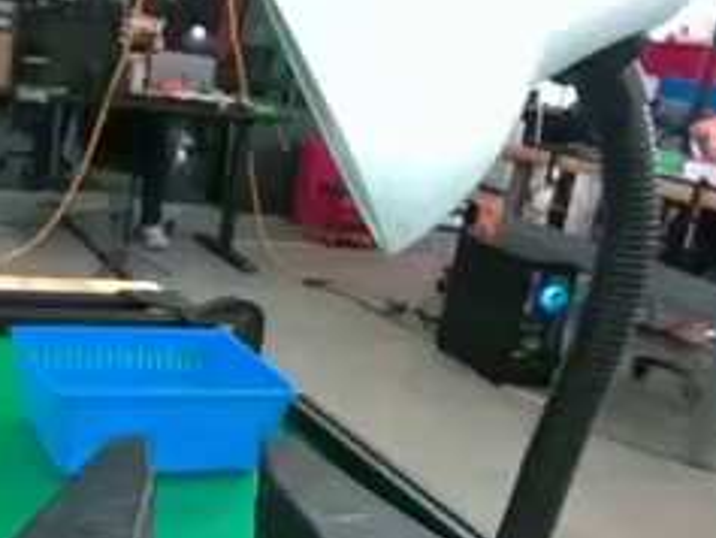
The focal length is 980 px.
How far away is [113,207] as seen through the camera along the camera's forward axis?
4718 millimetres

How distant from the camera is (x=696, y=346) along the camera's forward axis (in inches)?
156.44

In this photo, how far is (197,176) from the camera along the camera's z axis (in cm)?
510.8

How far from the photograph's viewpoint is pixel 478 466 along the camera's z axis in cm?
296.2

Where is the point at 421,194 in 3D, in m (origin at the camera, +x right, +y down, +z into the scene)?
(0.020, -0.026, 0.362)

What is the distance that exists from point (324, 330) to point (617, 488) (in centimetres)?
133.8

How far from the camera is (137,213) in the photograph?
4.656 metres

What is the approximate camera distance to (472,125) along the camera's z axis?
357mm

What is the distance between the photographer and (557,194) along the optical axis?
448.1 cm

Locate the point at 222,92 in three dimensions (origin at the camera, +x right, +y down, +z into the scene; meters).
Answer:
(-0.683, -0.874, 4.901)

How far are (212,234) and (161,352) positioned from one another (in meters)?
4.540

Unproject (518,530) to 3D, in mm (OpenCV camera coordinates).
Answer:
(64, 109, 430)

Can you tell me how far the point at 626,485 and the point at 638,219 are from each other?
2899 mm

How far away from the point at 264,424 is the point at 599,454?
294.1 cm

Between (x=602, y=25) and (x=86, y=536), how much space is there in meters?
0.332

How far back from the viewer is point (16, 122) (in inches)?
168.54

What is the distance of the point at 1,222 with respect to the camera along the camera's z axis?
4.218 metres

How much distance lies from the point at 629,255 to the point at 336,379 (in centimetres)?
311.4
